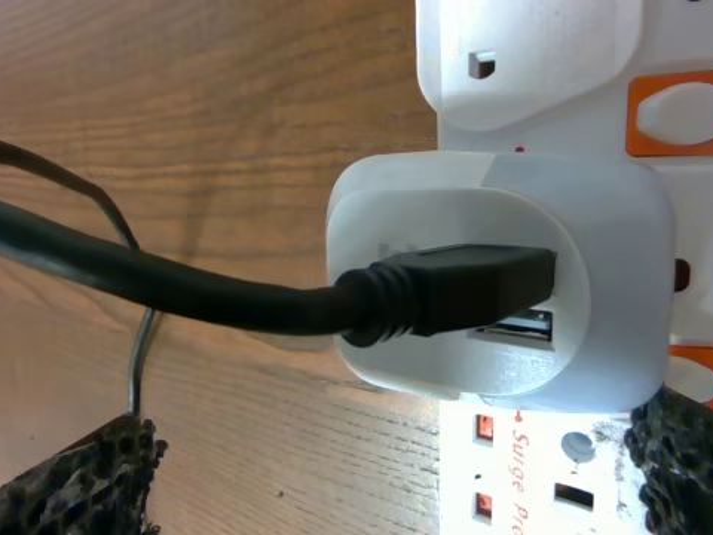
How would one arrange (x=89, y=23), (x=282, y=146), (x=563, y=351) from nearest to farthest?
(x=563, y=351)
(x=282, y=146)
(x=89, y=23)

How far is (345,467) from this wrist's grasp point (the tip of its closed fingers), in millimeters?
103

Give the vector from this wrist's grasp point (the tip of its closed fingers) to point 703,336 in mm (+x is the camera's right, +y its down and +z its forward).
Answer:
(68, -20, 1)

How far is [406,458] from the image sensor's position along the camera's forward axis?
6.73 inches

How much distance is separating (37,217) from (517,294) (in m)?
0.055

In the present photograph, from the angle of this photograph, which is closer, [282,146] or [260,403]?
[282,146]

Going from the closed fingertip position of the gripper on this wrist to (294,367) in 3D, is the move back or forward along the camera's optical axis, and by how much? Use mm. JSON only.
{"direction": "forward", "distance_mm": 102}

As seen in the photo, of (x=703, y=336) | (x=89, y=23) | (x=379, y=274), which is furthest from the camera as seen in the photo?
(x=89, y=23)

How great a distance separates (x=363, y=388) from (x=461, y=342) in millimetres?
98

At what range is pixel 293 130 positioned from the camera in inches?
7.05

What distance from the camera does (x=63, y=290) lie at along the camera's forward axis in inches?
12.04

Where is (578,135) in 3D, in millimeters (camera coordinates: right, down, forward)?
(46, -27, 98)

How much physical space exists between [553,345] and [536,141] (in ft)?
0.158

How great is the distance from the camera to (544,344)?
0.255 feet

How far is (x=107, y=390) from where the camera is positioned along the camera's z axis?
0.957 ft

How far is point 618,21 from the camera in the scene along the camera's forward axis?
9.0 centimetres

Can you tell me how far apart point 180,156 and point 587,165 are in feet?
0.611

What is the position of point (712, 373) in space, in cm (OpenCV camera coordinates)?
(7.3, 2.2, 9.6)

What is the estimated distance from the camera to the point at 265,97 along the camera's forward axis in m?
0.185

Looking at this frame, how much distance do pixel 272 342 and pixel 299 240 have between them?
47mm

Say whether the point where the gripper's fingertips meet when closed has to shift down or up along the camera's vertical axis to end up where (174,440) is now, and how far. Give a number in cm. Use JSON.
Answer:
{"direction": "down", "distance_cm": 5.7}

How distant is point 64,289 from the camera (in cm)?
30.4

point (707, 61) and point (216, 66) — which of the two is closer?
point (707, 61)

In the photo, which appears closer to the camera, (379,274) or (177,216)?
(379,274)

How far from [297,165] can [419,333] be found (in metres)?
0.137

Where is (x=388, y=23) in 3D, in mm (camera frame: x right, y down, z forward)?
(10, -77, 151)

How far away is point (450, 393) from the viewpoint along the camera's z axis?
9.0cm
